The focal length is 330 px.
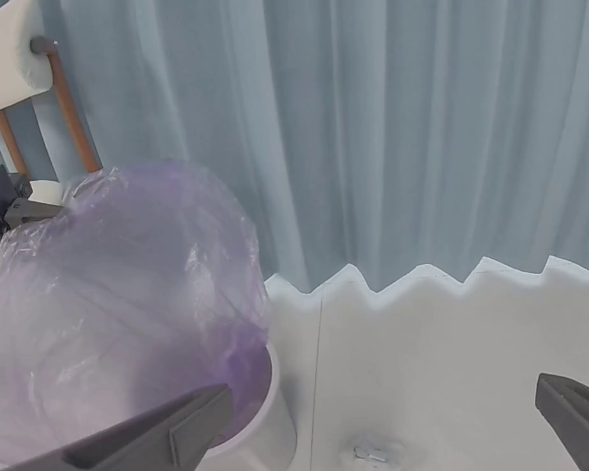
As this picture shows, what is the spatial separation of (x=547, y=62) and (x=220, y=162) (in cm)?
66.3

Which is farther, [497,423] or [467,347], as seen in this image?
[467,347]

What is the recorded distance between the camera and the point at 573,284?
0.624 metres

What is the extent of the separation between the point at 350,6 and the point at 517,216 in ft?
1.872

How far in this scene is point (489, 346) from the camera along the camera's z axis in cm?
58.6

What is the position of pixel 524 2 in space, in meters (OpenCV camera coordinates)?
(0.358, -0.399, 0.387)

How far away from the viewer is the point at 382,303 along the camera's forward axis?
0.767 metres

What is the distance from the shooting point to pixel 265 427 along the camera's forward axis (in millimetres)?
403

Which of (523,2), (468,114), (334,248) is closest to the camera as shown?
(523,2)

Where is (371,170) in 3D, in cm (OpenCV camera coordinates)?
(14.4, -12.3, 61.0)

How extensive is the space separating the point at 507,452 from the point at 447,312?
13.26 inches

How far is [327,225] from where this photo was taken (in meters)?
0.754

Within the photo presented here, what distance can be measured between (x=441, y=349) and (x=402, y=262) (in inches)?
9.29

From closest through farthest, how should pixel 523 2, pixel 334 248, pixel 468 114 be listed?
pixel 523 2 < pixel 468 114 < pixel 334 248

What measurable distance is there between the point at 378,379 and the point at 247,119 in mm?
567

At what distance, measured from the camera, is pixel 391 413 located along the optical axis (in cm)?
54.4

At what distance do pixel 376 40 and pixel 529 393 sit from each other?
0.683 metres

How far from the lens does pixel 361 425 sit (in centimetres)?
54.5

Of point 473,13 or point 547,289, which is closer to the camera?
point 473,13

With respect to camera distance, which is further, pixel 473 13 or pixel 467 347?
pixel 467 347

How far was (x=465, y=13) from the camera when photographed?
44.7 cm

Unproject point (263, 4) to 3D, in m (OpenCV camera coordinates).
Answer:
(-0.066, -0.359, 0.466)

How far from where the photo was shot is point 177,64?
54.8 centimetres
